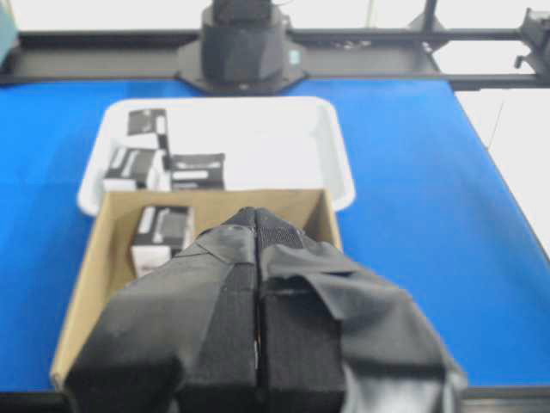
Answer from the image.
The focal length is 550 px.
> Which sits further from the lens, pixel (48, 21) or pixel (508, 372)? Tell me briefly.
Pixel (48, 21) is the more distant one.
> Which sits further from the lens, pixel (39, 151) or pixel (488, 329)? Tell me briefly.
Pixel (39, 151) is the more distant one.
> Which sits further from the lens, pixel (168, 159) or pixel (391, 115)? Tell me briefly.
Pixel (391, 115) is the more distant one.
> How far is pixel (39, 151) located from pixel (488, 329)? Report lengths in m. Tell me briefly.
Close to 0.520m.
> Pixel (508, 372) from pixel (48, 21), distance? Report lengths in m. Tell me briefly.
Approximately 1.390m.
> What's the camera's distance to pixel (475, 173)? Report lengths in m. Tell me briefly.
Roughly 0.630m.
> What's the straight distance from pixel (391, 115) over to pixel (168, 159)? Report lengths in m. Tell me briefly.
It's about 0.303m.
